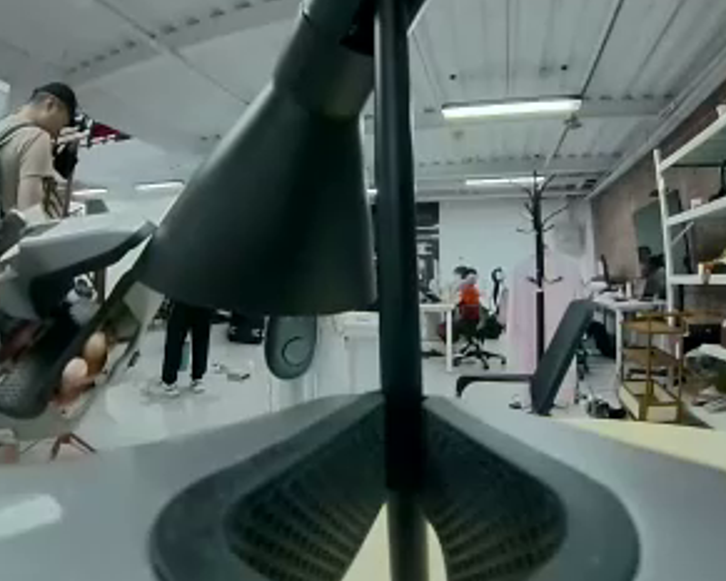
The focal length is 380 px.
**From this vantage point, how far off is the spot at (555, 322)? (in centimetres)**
224.1 cm

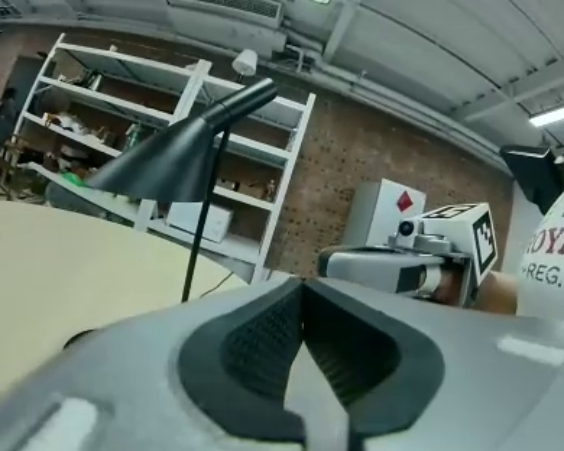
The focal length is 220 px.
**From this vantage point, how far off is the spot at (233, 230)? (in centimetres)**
223.0 cm

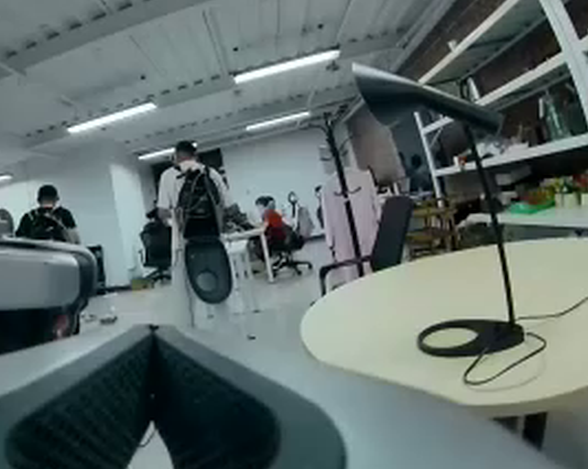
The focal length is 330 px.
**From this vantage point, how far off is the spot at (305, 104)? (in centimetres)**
511.8 cm

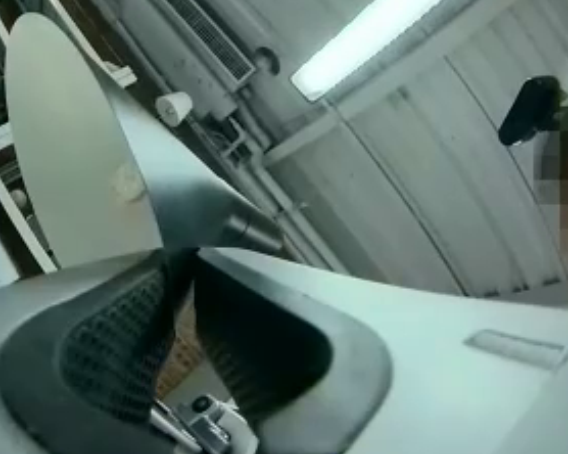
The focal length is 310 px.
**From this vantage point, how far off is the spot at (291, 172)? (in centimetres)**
262.3 cm

